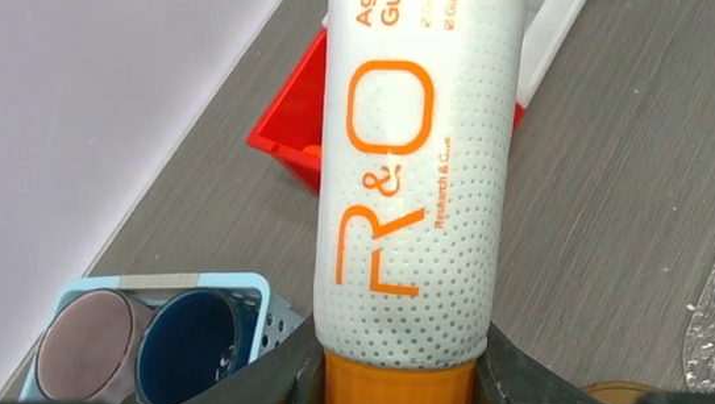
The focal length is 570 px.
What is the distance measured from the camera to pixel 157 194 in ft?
2.019

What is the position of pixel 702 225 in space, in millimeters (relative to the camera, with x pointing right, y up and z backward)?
(227, -15, -355)

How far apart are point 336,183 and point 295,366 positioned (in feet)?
0.106

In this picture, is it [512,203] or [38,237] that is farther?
[38,237]

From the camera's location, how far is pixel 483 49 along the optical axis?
0.311ft

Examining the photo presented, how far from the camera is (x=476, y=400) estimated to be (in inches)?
3.95

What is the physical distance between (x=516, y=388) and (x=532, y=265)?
329 millimetres

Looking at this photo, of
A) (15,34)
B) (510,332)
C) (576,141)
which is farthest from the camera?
(15,34)

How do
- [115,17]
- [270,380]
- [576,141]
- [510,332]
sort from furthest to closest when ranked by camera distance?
[115,17] > [576,141] > [510,332] > [270,380]

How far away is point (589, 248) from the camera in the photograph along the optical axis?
0.383 metres

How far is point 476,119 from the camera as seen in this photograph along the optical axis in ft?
0.315

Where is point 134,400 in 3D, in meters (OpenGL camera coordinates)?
(-0.153, -0.138, -0.397)

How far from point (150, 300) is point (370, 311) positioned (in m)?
0.391

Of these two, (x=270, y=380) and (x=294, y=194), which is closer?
(x=270, y=380)

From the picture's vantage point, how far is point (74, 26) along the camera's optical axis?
1.811 ft

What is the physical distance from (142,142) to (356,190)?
0.582 meters

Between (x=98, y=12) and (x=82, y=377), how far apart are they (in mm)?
336

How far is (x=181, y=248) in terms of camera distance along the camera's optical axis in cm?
56.2

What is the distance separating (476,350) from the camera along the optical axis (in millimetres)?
102

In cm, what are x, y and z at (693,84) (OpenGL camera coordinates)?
(24.7, 8.6, -40.3)

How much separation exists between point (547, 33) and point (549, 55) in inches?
0.68

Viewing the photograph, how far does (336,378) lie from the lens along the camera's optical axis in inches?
4.09

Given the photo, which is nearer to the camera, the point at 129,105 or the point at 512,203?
the point at 512,203
